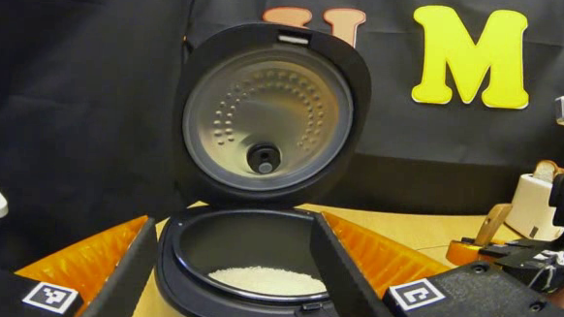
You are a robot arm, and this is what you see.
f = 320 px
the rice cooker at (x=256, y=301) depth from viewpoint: 8.0 in
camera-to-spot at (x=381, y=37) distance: 28.4 in
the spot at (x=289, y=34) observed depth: 10.0 in
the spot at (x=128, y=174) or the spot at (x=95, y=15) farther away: the spot at (x=128, y=174)
